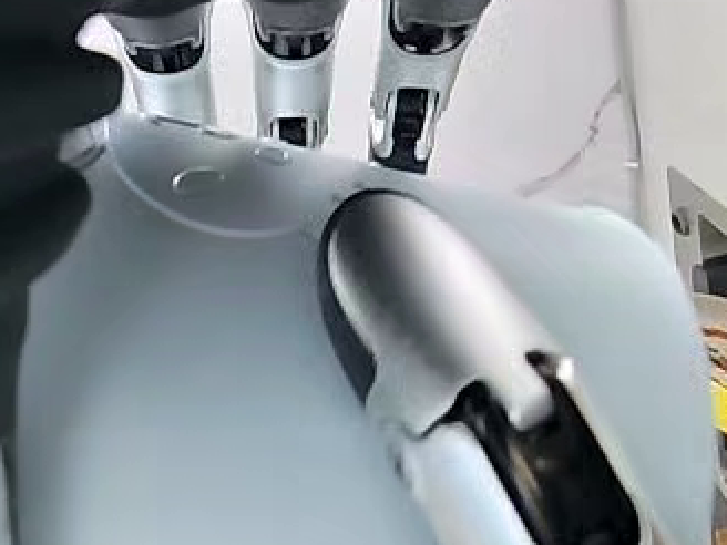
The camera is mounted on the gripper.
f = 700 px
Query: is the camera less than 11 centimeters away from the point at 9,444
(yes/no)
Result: yes
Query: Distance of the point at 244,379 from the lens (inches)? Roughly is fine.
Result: 4 inches
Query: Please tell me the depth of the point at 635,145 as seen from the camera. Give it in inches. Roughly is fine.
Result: 29 inches
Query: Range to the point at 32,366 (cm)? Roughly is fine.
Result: 9 centimeters
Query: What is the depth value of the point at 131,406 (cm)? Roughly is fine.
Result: 9 centimeters
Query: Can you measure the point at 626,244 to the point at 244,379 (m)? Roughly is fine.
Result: 0.07 meters
